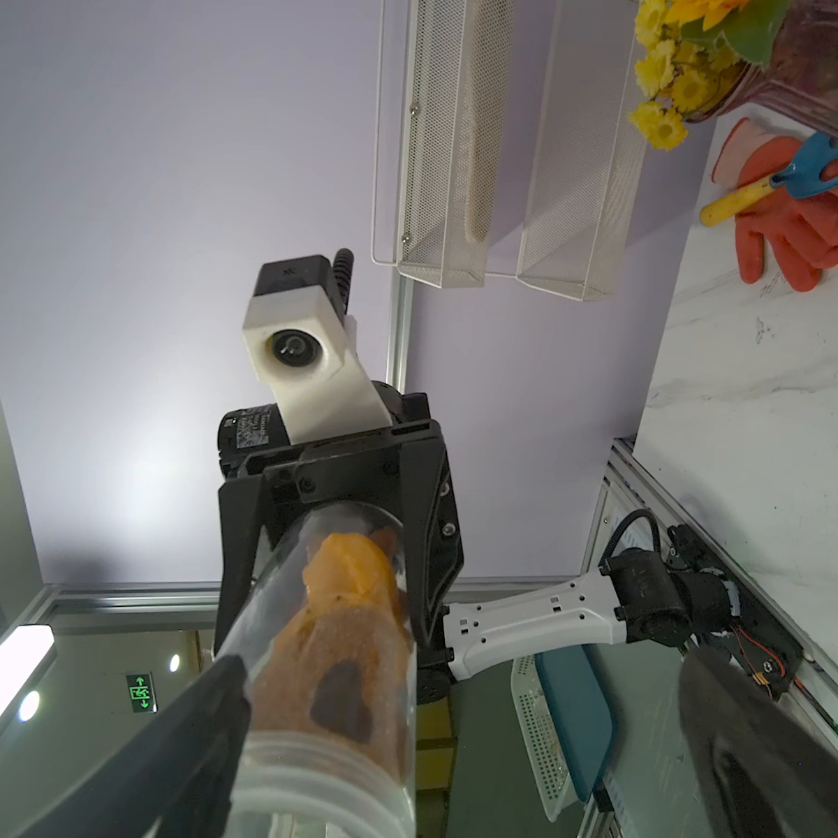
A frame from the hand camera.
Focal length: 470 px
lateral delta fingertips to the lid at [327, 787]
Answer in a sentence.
Centering the tool tip on the lid at [327, 787] calls for a sideways translation of 2.8 cm to the left.
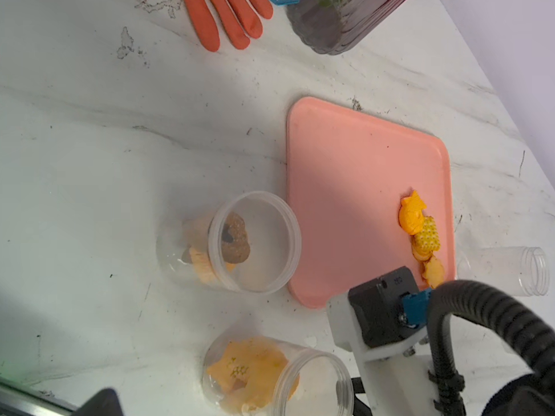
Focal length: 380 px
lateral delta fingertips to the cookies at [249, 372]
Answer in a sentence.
Centering the tool tip on the cookies at [249, 372] calls for a sideways translation of 5.7 cm to the left.
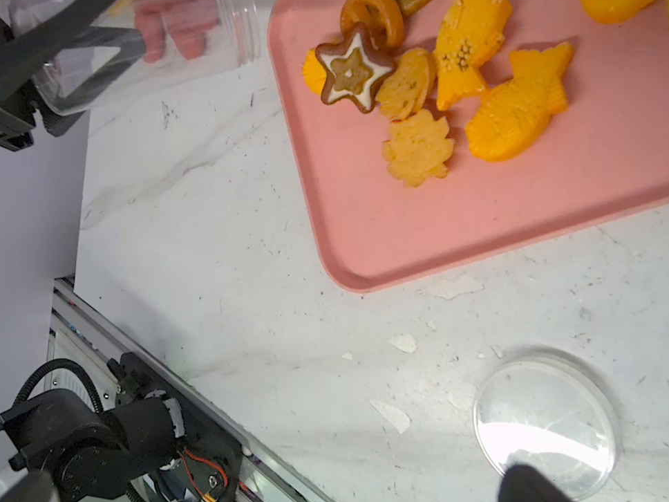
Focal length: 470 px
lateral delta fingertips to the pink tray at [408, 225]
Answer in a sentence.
Centering the tool tip on the pink tray at [408, 225] calls for a sideways translation of 8.3 cm to the right.
